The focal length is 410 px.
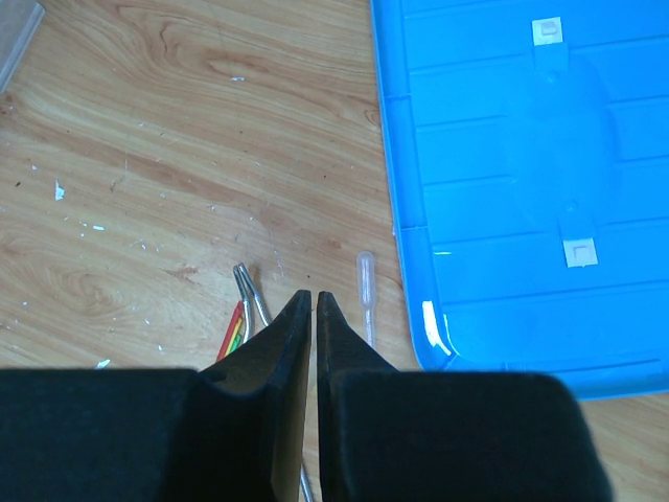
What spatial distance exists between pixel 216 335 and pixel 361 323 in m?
0.104

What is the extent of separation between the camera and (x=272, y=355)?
0.287 ft

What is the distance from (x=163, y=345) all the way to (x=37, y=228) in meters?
0.132

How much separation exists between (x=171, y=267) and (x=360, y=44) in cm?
21.5

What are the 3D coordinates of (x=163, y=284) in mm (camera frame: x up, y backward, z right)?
(-27, -296, -123)

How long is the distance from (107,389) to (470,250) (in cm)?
27.1

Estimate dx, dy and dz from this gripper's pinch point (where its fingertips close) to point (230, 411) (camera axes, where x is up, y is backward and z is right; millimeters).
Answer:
(2, 105, -4)

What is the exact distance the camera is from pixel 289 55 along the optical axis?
0.989 ft

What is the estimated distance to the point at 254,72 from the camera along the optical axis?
302mm

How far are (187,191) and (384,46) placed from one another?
178 millimetres

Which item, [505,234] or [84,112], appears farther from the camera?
[84,112]

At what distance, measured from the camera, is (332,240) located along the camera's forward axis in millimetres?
292

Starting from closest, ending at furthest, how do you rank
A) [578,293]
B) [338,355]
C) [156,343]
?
[338,355] < [578,293] < [156,343]

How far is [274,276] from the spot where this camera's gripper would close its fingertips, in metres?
0.147

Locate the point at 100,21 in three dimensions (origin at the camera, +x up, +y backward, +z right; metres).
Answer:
(0.175, -0.310, -0.178)

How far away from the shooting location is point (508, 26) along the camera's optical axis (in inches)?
11.18

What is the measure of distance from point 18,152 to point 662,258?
0.470 m

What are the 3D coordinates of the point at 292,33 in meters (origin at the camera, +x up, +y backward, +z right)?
(0.160, -0.302, -0.029)

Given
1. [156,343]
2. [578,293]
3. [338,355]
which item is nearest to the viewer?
[338,355]

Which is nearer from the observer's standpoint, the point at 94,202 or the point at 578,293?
the point at 578,293

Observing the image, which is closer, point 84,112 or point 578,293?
point 578,293

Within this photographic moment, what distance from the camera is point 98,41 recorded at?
1.016 feet

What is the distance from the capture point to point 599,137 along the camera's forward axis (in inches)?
10.88

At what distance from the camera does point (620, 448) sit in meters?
0.273

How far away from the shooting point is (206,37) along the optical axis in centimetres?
30.5

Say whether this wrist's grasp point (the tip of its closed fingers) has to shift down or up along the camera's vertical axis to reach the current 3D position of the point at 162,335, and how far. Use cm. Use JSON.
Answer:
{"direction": "down", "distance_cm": 4.3}

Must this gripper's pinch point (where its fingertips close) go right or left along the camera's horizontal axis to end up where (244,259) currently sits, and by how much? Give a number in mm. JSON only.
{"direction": "left", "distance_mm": 57}
